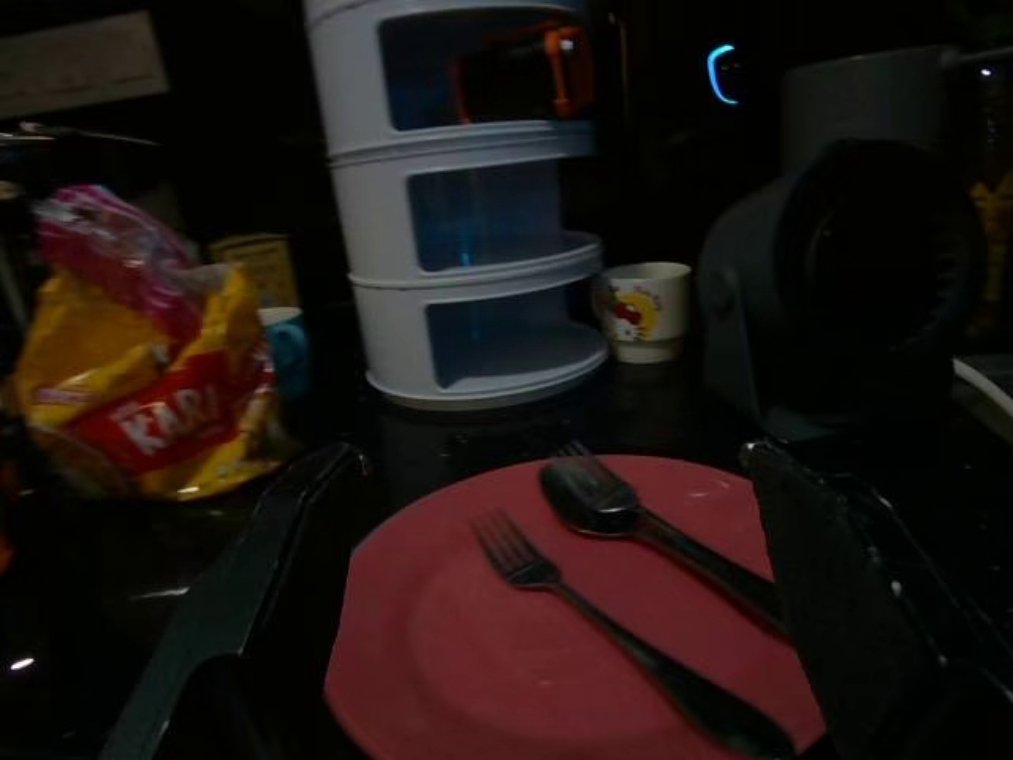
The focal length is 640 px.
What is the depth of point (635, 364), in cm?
60.1
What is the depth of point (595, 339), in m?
0.627
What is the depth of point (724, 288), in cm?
43.3
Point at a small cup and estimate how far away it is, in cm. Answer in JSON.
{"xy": [641, 309], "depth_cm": 58.1}
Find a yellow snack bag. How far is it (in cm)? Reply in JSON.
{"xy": [151, 396], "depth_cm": 41.5}
